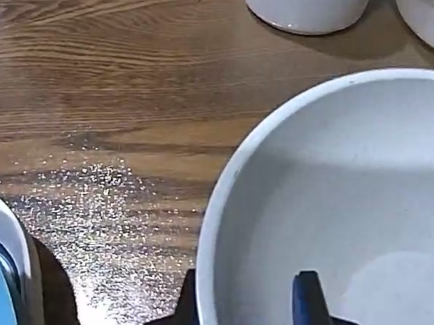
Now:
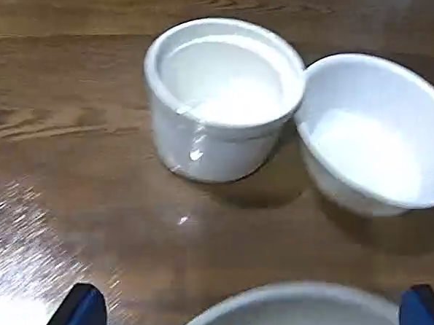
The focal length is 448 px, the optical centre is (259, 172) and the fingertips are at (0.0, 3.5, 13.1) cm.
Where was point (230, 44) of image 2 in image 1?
out of view
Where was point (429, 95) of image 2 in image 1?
out of view
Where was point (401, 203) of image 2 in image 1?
out of view
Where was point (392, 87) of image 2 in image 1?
out of view
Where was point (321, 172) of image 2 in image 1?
[427, 4]
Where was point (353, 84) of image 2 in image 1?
out of view
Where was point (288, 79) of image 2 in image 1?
out of view
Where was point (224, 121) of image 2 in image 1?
out of view
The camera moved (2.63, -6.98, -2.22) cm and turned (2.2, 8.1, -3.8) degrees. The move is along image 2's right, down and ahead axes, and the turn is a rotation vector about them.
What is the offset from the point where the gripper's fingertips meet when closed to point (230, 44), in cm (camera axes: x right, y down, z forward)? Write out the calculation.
Same point in image 1: out of view, so can't triangulate
Depth ~ 25.9 cm
Right of the camera ~ -1.7 cm
Down from the camera ~ -7.6 cm
Offset = (right, down, depth) - fingertips = (-1.7, -7.6, 25.9) - (0.0, 3.5, 13.1) = (-1.7, -11.1, 12.8) cm
Between the fingers? no
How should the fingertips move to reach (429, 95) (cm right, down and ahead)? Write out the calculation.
Same point in image 1: out of view, so can't triangulate
Depth ~ 28.5 cm
Right of the camera ~ 11.6 cm
Down from the camera ~ -5.2 cm
Offset = (right, down, depth) - fingertips = (11.6, -5.2, 28.5) - (0.0, 3.5, 13.1) = (11.6, -8.7, 15.4) cm
Between the fingers? no
